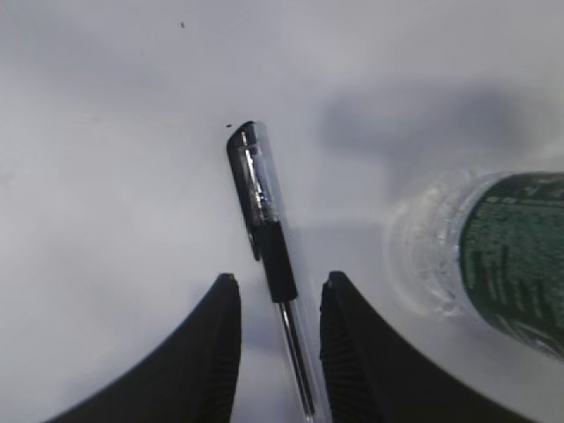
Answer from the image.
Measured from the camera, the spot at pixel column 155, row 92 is 0.16m away.
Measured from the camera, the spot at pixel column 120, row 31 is 0.16m away.
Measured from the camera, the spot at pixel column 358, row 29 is 0.18m away.
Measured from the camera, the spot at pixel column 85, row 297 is 0.16m away.
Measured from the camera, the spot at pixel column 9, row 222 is 0.16m away.
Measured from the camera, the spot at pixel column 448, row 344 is 0.18m away.
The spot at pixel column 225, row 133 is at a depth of 0.17m.
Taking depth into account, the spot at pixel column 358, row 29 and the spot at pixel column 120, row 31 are 0.09m apart.
